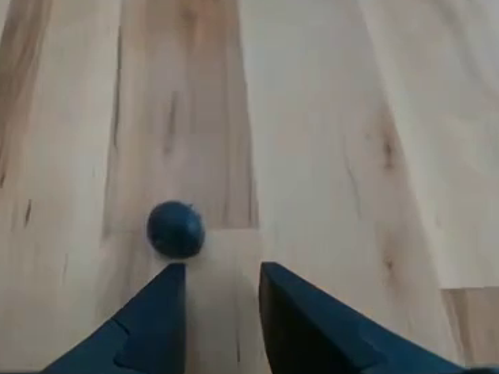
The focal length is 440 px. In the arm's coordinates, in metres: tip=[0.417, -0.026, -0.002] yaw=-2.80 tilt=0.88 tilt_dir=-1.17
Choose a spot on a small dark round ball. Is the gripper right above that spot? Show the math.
Small dark round ball: pixel (175, 229)
Going straight down, the gripper lands at: (227, 296)
Error right in the picture ≈ -0.014 m
Error up in the picture ≈ 0.015 m
Picture right, in the arm's axes = (cos(yaw), sin(yaw)) = (cos(-2.80), sin(-2.80)) = (-0.942, -0.335)
Picture up, in the arm's axes = (-sin(yaw), cos(yaw)) = (0.335, -0.942)
Move = error right × picture right + error up × picture up = -0.014 × (-0.942, -0.335) + 0.015 × (0.335, -0.942) = (0.018, -0.009) m
Target = tip + move = (0.417, -0.026) + (0.018, -0.009) = (0.435, -0.035) m
Distance to move = √(0.018² + (-0.009)²) = 0.02012 m
Lined up (within 0.02 m)? 0.02012 ≥ 0.02, so no
